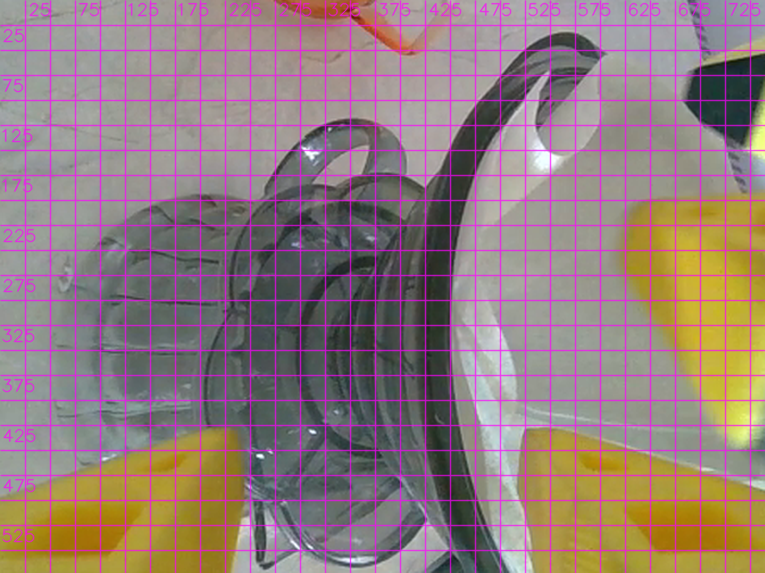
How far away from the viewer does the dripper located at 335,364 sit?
15.1 centimeters.
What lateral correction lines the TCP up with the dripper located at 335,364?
Left by 1.0 centimeters.
